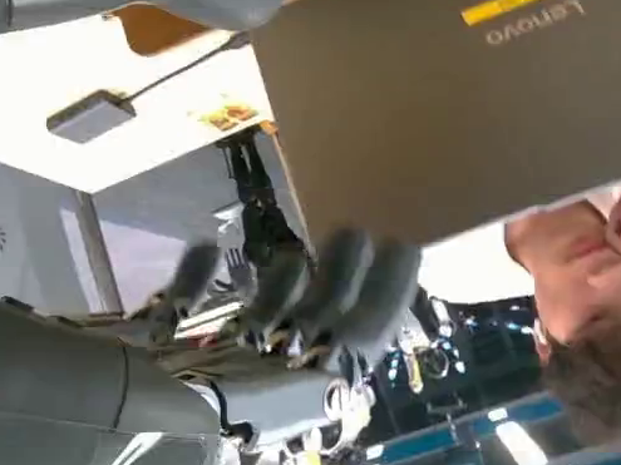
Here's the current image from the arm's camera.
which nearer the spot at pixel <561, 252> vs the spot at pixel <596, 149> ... The spot at pixel <596, 149>
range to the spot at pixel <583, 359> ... 24.7 inches
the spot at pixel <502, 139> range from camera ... 12.5 inches
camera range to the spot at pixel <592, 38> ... 12.9 inches
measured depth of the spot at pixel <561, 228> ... 27.4 inches
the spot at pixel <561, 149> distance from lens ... 12.1 inches
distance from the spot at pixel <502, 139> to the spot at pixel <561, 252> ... 16.8 inches
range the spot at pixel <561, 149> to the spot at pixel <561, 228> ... 17.0 inches
